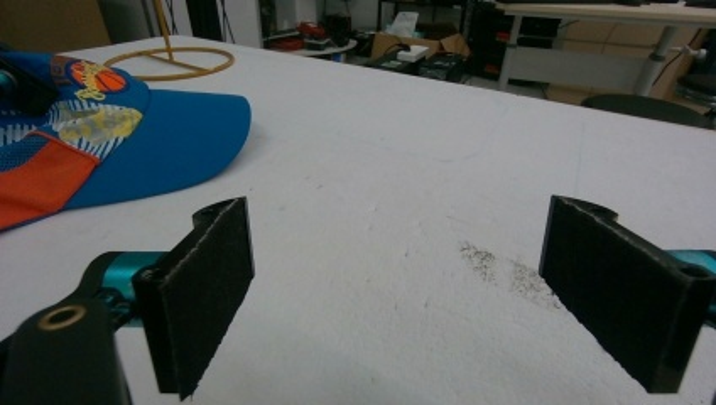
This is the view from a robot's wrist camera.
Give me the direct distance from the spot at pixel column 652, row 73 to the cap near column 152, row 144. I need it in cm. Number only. 191.7
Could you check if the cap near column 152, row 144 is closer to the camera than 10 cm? no
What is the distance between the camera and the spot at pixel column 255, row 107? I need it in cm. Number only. 35.7
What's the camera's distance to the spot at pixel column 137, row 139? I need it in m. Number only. 0.232
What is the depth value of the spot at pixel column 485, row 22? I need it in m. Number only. 2.555
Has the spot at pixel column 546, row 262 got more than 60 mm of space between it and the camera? yes
